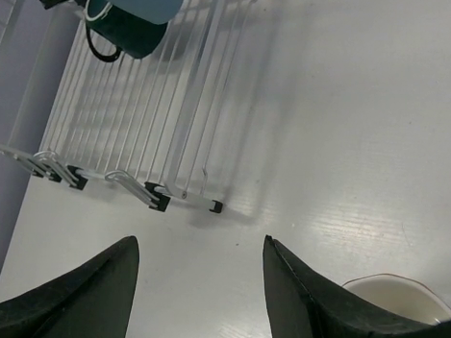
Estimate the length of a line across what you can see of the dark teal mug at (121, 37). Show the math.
Physical size ≈ 9.6 cm
Edge pixels: (86, 22), (153, 50)
Size in pixels = √((153 - 86)² + (50 - 22)²) = 73 px
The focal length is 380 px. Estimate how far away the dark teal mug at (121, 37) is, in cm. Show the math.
Depth = focal length · physical size / size in pixels = 380 · 9.6 / 73 = 50.0 cm
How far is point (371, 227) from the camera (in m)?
0.35
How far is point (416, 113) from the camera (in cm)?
35.0
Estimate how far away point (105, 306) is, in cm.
10.5
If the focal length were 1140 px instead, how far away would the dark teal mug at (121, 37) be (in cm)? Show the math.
Depth = focal length · physical size / size in pixels = 1140 · 9.6 / 73 = 149.9 cm
